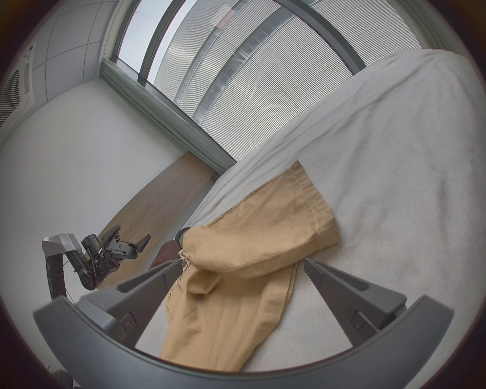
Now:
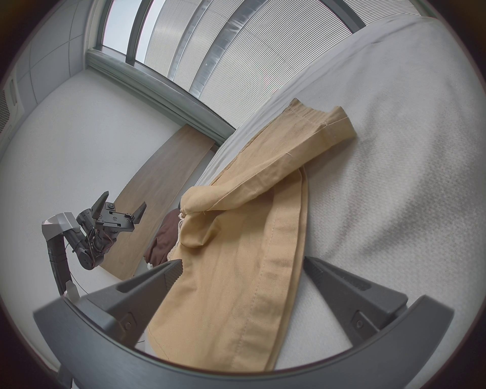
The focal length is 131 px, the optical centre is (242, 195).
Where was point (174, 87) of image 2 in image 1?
[180, 113]
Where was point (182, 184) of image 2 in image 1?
[180, 211]
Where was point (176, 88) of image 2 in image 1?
[181, 114]
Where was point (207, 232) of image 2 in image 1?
[212, 285]
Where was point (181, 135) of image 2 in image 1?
[182, 162]
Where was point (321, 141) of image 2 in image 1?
[312, 246]
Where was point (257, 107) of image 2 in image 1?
[257, 142]
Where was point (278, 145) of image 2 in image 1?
[278, 214]
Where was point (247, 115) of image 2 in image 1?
[247, 149]
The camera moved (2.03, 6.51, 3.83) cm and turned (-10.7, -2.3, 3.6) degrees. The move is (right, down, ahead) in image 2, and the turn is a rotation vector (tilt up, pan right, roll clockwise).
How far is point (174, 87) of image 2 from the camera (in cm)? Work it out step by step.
Match in image 1: (180, 113)
Lens distortion: too large to triangulate
Depth ≈ 102.4 cm
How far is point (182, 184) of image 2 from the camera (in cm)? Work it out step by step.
Match in image 1: (180, 211)
Lens distortion: small
Corrected for the turn = (180, 211) rotated by (10.7, 2.3, -3.6) degrees = (187, 190)
Parallax in y = 190 - 184 = 6 px, too small to triangulate
Depth ≈ 106.4 cm
